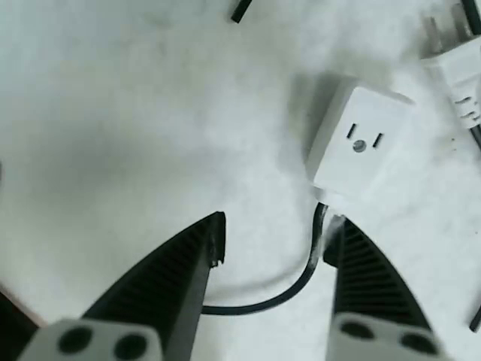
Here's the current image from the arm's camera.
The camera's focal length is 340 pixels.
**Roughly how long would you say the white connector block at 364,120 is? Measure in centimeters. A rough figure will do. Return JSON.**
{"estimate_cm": 6}

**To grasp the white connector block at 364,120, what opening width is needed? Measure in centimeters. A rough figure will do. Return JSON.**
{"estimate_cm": 3}

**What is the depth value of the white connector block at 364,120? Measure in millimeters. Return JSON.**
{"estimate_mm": 146}

